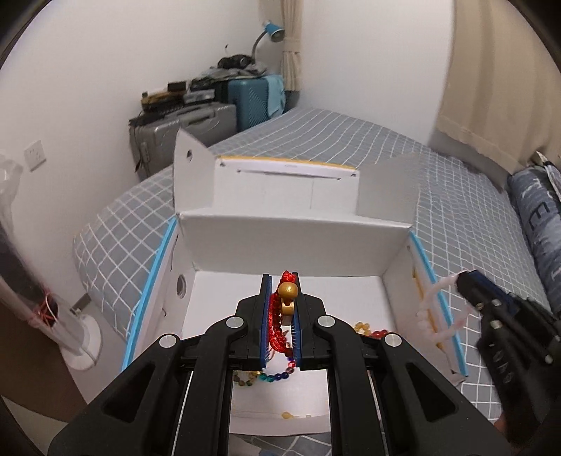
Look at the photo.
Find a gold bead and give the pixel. 288,291
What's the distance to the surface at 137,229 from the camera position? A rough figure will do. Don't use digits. Thirty-eight centimetres.
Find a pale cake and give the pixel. Not in the image.
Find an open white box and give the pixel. 295,224
